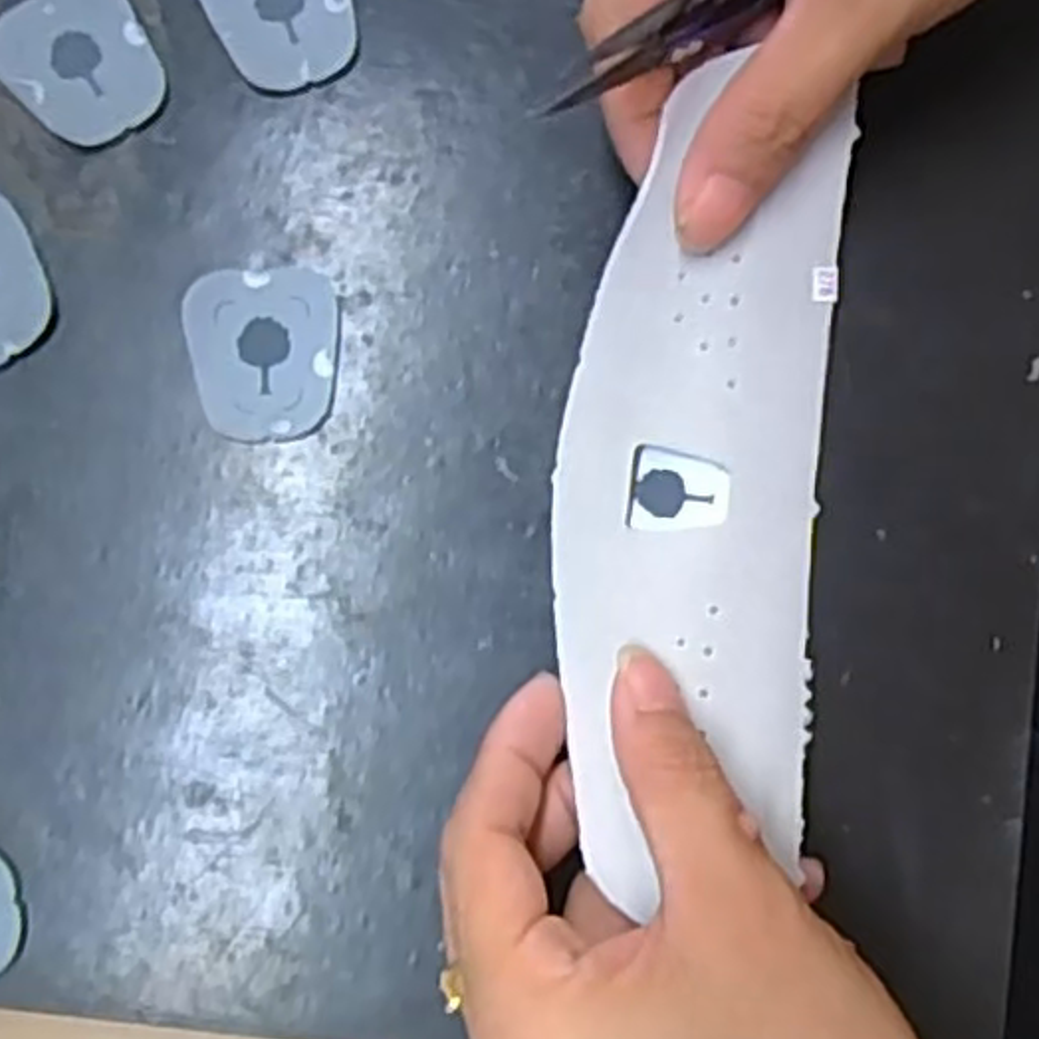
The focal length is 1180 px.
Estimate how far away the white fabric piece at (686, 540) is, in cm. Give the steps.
Edge pixels: (714, 59), (647, 922)
Physical size ≈ 18.6 cm
Size in the image = √((714 - 647)² + (922 - 59)²) = 866 px
Depth = focal length · physical size / size in the image = 1180 · 18.6 / 866 = 25.3 cm
